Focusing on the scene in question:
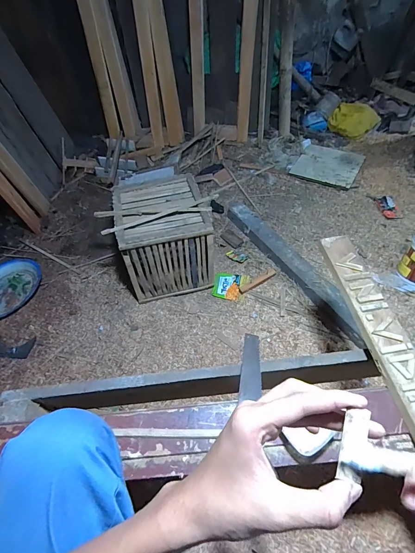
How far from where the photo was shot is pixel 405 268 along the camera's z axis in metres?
1.450

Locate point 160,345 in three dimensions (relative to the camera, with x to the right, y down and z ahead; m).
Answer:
(-0.216, 0.319, 1.379)

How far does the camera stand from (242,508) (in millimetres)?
196

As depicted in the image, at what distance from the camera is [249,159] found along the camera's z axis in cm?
219.9

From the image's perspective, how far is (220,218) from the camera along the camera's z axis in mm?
1848

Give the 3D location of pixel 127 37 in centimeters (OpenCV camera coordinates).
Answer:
(-55.2, -164.1, 205.9)

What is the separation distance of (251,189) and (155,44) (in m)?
1.148

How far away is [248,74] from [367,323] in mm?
2059

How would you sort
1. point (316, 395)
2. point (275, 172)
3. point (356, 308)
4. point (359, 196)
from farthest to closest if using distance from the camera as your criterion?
point (275, 172) → point (359, 196) → point (356, 308) → point (316, 395)

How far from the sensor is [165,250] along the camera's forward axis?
4.317 ft

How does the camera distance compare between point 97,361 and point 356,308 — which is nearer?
point 356,308

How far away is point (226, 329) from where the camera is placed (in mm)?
1410

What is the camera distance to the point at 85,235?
1.866 meters

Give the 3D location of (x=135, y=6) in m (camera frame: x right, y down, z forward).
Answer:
(-0.445, -1.676, 1.861)

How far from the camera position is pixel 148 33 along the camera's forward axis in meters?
1.929

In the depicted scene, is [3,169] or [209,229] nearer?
[209,229]

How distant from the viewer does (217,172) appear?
2.138 m

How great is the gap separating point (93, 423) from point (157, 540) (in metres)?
0.145

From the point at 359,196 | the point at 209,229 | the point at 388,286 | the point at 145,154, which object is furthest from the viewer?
the point at 145,154

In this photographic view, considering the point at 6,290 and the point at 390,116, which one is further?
the point at 390,116

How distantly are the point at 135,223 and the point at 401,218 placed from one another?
1.536 metres

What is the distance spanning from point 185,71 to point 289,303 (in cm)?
212.8

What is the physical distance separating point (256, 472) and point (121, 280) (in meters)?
1.450
